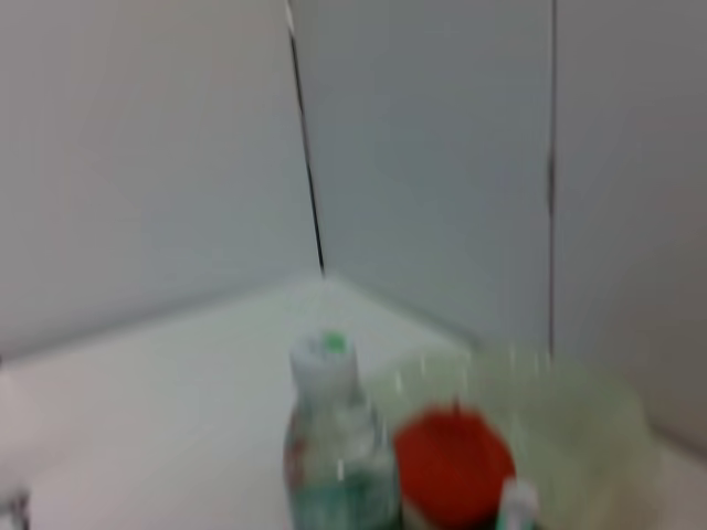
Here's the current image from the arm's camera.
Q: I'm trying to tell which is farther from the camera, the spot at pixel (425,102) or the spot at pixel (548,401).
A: spot at pixel (425,102)
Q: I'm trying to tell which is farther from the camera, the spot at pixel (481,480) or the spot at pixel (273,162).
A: spot at pixel (273,162)
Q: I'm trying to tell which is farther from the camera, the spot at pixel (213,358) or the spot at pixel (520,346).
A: spot at pixel (213,358)
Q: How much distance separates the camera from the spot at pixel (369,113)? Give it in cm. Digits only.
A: 71
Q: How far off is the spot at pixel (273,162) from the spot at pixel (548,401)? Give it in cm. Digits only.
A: 48
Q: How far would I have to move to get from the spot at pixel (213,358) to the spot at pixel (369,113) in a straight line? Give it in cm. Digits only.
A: 31
